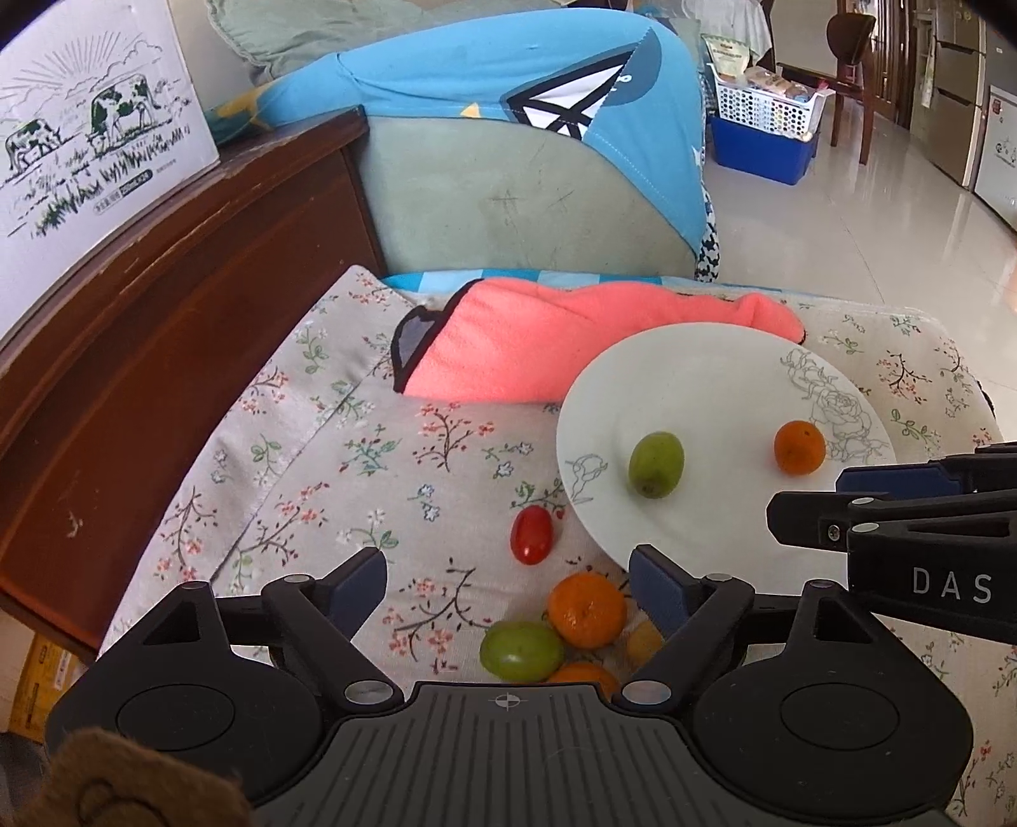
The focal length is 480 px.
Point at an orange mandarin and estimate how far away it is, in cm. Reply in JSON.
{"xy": [586, 609], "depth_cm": 18.2}
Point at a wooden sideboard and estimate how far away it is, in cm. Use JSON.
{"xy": [157, 306], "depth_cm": 22.2}
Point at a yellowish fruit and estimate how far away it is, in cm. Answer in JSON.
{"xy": [642, 640], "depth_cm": 17.3}
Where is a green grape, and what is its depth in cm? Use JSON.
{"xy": [520, 650], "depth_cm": 17.6}
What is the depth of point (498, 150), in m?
0.347
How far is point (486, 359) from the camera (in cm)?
29.9
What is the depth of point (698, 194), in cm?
33.5
